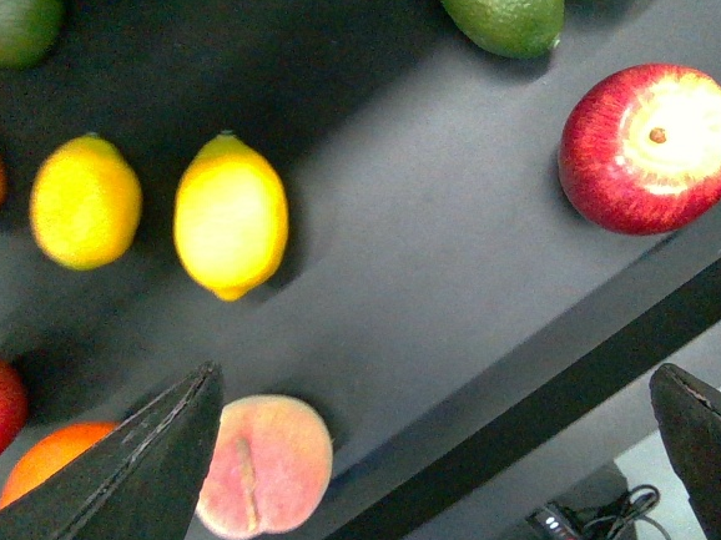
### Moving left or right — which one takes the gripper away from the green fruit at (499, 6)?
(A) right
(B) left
(B) left

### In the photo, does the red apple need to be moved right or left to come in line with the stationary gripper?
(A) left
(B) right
(A) left

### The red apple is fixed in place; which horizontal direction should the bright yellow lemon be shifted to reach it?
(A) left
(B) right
(B) right

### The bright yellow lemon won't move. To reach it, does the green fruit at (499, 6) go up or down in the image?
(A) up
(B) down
(B) down

